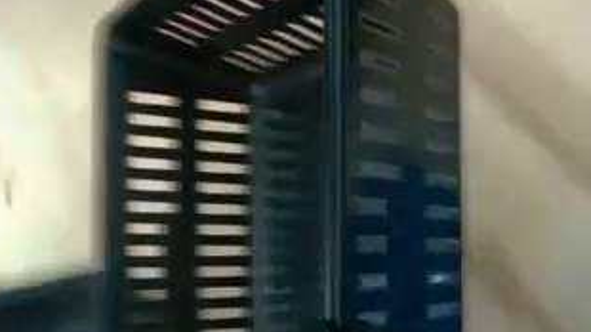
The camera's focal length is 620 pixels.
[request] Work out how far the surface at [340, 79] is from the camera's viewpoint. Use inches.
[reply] 4.2 in.
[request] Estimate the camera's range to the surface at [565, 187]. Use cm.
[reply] 20.7 cm.
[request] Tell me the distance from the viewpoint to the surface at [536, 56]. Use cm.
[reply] 21.9 cm.
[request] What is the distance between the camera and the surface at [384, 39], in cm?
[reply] 12.1 cm.
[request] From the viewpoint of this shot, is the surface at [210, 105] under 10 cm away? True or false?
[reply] False.
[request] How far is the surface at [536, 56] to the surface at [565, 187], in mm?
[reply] 47 mm.
